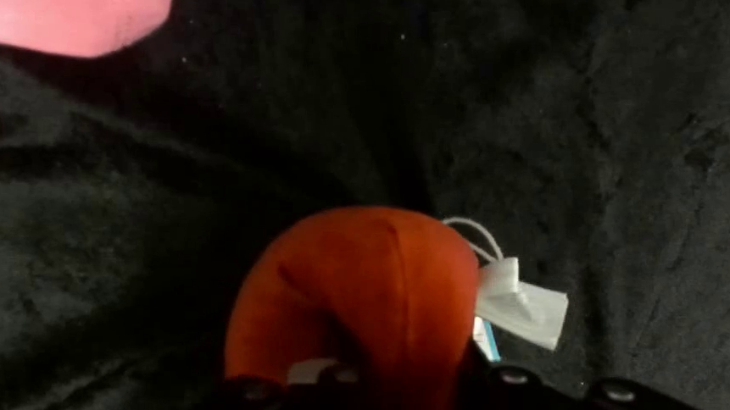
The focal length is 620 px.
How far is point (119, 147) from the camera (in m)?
0.18
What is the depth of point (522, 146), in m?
0.20
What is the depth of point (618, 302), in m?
0.23
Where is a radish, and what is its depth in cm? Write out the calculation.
Location: (368, 285)
Opposite edges: (255, 264), (463, 357)
Size in pixels = √((463 - 255)² + (357 - 264)²) = 228 px
Physical size ≈ 5.7 cm
Distance = focal length · physical size / size in pixels = 620 · 5.7 / 228 = 15.5 cm
